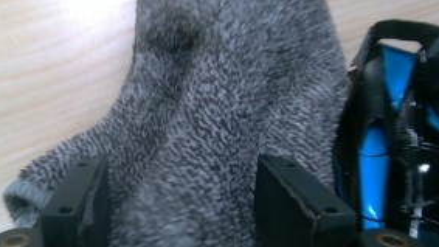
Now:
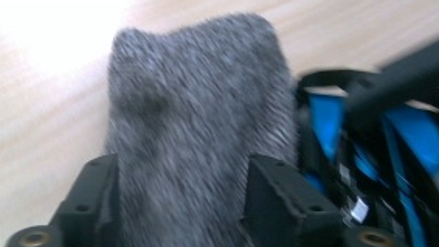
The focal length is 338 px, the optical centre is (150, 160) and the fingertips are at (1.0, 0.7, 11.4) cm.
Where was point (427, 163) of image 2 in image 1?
out of view
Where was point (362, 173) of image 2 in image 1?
[431, 130]
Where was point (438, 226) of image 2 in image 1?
out of view
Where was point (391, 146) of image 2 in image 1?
out of view
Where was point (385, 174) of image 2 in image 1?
out of view
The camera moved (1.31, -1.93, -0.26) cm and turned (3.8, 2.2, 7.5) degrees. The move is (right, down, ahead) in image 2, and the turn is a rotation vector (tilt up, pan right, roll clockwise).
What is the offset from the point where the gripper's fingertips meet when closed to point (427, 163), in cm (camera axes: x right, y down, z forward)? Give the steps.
In image 1: out of view, so can't triangulate
Depth ≈ 12.8 cm
Right of the camera = (x − centre x) × depth ÷ focal length = (427 − 150) × 12.8 ÷ 338 = 10.5 cm
Down from the camera = (y − centre y) × depth ÷ focal length = (163 − 160) × 12.8 ÷ 338 = 0.1 cm
From the fingertips = (right, down, depth) − fingertips = (10.5, 0.1, 12.8) − (1.0, 0.7, 11.4) = (9.5, -0.6, 1.4) cm
Between the fingers? no
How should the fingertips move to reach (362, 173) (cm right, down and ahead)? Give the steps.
In image 1: (431, 130)
Lens distortion: small
With the camera's turn undone = (431, 130) rotated by (-3.8, -2.2, -7.5) degrees = (403, 119)
Shift in y = 119 − 173 = -54 px
Pixels from centre = 119 − 160 = -41 px
Depth = (focal length × move down − pixels from centre × move ahead) ÷ shift = (338 × (-1.93) − (-41) × (-0.26)) ÷ (-54) = (-652.34 − 10.66) ÷ (-54) = -663 ÷ (-54) = 12.3 cm
Right of the camera = (x − centre x) × depth ÷ focal length = (362 − 150) × 12.3 ÷ 338 = 7.7 cm
Down from the camera = (y − centre y) × depth ÷ focal length = (173 − 160) × 12.3 ÷ 338 = 0.5 cm
From the fingertips = (right, down, depth) − fingertips = (7.7, 0.5, 12.3) − (1.0, 0.7, 11.4) = (6.7, -0.2, 0.9) cm
Between the fingers? no
